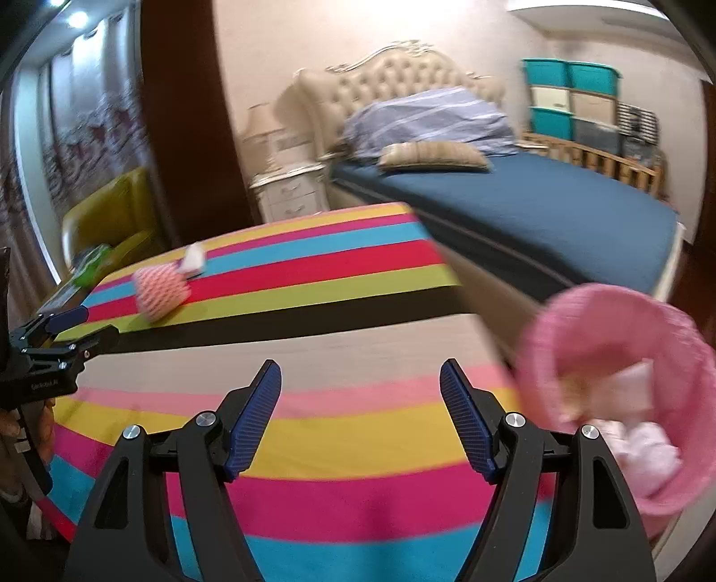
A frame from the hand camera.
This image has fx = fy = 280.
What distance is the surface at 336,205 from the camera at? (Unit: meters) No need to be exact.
1.87 metres
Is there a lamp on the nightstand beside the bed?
Yes, there is.
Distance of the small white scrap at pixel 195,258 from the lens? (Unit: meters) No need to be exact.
0.38 metres
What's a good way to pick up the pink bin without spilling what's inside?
Keep it upright and grip the rim.
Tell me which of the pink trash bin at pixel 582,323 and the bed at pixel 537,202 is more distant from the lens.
The bed
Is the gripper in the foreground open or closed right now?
The gripper is open, with a wide gap between its two fingers.
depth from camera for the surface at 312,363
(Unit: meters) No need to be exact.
0.21 metres
